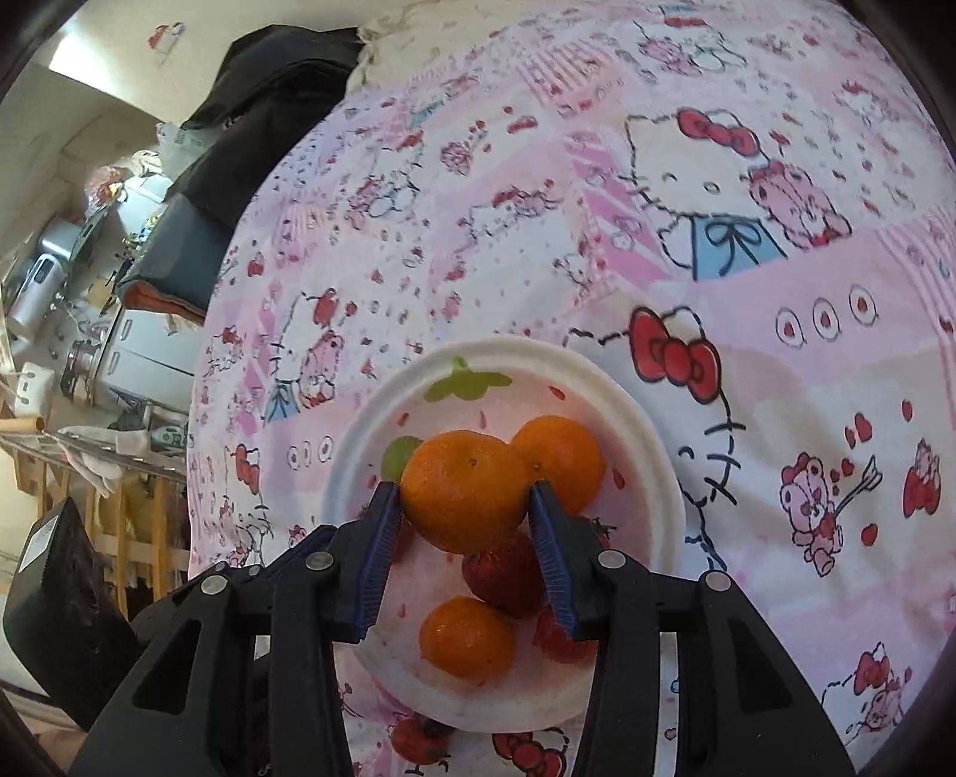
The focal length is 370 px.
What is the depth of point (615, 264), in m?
0.149
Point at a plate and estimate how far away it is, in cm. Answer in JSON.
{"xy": [496, 384], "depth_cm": 18.6}
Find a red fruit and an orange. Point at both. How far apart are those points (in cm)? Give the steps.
Red fruit: at (552, 638), depth: about 11.9 cm
Orange: at (463, 489), depth: about 10.8 cm
Offset in the image plane: about 7.5 cm
Depth offset = 11.9 - 10.8 = 1.1 cm
Distance = sqrt(offset in the image plane^2 + depth offset^2) = sqrt(7.5^2 + 1.1^2) = 7.6 cm
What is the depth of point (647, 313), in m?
0.137
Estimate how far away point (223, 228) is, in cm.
43.3
